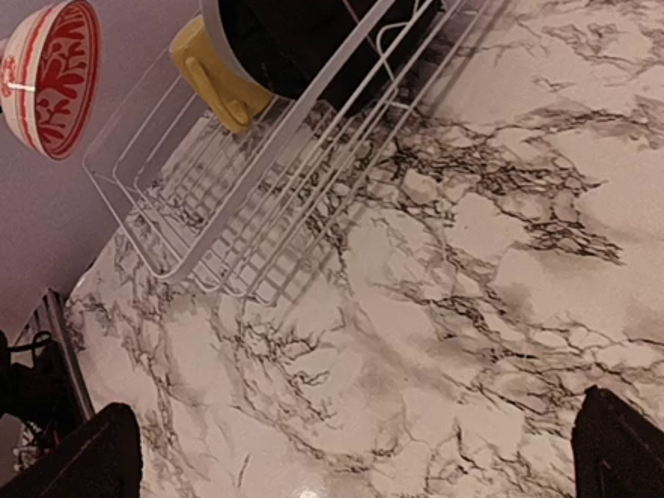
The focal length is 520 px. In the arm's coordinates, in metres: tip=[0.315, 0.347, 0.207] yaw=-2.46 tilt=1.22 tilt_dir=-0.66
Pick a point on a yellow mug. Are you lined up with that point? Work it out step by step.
Yellow mug: pixel (232, 98)
Where the gripper would land if lowered straight down: (557, 481)
Gap right in the image ≈ -0.223 m
Gap up in the image ≈ 0.365 m
Image right, in the arm's axes = (cos(yaw), sin(yaw)) = (cos(-2.46), sin(-2.46)) = (-0.777, -0.630)
Image up, in the arm's axes = (-sin(yaw), cos(yaw)) = (0.630, -0.777)
Move = gap right · image right + gap up · image up = -0.223 · (-0.777, -0.630) + 0.365 · (0.630, -0.777) = (0.403, -0.143) m
Goal = tip + move = (0.315, 0.347) + (0.403, -0.143) = (0.718, 0.204) m
Distance to move = √(0.403² + (-0.143)²) = 0.428 m
Lined up (within 0.02 m)? 0.428 ≥ 0.02, so no
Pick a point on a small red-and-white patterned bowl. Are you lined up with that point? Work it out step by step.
Small red-and-white patterned bowl: pixel (51, 53)
Where the gripper would land if lowered straight down: (557, 481)
Gap right in the image ≈ -0.200 m
Gap up in the image ≈ 0.230 m
Image right, in the arm's axes = (cos(yaw), sin(yaw)) = (cos(-2.46), sin(-2.46)) = (-0.777, -0.630)
Image up, in the arm's axes = (-sin(yaw), cos(yaw)) = (0.630, -0.777)
Move = gap right · image right + gap up · image up = -0.200 · (-0.777, -0.630) + 0.230 · (0.630, -0.777) = (0.300, -0.053) m
Goal = tip + move = (0.315, 0.347) + (0.300, -0.053) = (0.615, 0.294) m
Distance to move = √(0.300² + (-0.053)²) = 0.305 m
Lined up (within 0.02 m)? 0.305 ≥ 0.02, so no
